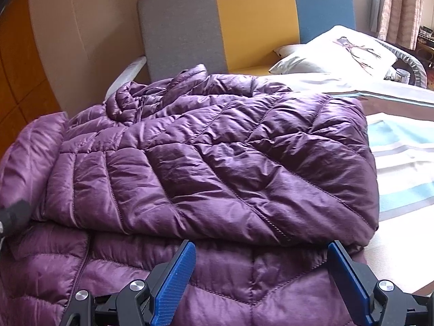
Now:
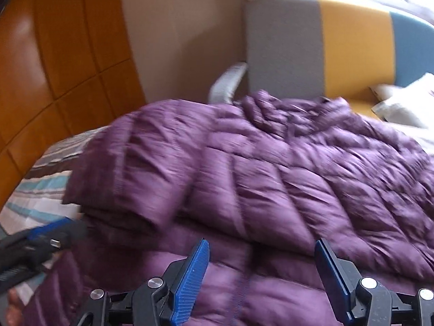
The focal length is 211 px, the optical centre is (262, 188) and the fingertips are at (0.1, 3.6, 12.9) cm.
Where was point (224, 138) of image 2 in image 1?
[78, 140]
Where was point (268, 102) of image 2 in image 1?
[128, 92]
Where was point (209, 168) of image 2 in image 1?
[58, 172]
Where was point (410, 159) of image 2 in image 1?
[253, 101]
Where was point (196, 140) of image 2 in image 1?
[50, 147]
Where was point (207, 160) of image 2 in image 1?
[58, 165]
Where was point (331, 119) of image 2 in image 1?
[179, 89]
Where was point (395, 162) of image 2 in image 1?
[231, 110]
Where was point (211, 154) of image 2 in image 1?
[62, 158]
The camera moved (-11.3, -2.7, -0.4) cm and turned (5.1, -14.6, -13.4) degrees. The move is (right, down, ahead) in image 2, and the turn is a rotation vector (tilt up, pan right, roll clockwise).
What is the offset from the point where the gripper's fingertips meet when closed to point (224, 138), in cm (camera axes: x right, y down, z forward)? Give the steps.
Match in image 1: (78, 140)
Lens distortion: too large to triangulate
Depth by eye: about 23.9 cm
Right of the camera: about -4.4 cm
Down from the camera: about -5.8 cm
From the fingertips = (right, down, depth) - fingertips = (-4.4, -5.8, 23.9) - (0.1, 3.6, 12.9) = (-4.5, -9.4, 11.0) cm
Would the fingertips close on that exact spot? no
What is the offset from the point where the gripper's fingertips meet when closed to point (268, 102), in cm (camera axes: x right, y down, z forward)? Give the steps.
Match in image 1: (128, 92)
Lens distortion: too large to triangulate
Depth by eye: about 31.5 cm
Right of the camera: about 1.1 cm
Down from the camera: about -13.6 cm
From the fingertips = (right, down, depth) - fingertips = (1.1, -13.6, 31.5) - (0.1, 3.6, 12.9) = (1.0, -17.2, 18.6) cm
Would the fingertips close on that exact spot? no
